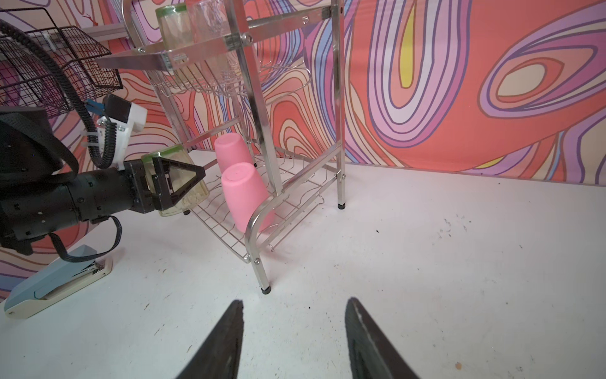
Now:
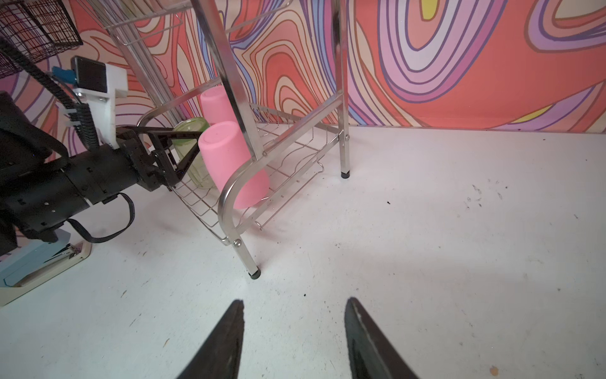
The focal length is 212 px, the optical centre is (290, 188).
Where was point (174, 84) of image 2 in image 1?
[189, 118]
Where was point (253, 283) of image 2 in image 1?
[265, 297]
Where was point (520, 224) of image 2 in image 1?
[480, 251]
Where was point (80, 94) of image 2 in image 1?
moved
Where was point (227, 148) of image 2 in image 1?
[246, 185]
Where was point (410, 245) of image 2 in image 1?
[395, 267]
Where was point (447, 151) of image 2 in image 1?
[424, 189]
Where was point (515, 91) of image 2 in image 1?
[475, 144]
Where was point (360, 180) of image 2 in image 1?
[354, 211]
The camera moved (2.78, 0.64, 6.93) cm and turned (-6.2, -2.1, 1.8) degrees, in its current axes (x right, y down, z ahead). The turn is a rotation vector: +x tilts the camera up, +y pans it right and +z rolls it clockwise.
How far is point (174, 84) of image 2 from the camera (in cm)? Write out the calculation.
Match in image 1: (189, 118)
Lens distortion: small, but non-square pixels can throw off triangulation
Depth ≈ 70.2 cm
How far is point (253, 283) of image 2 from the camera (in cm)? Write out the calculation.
Match in image 1: (265, 297)
Lens distortion: small, but non-square pixels can throw off triangulation
Depth ≈ 30.0 cm
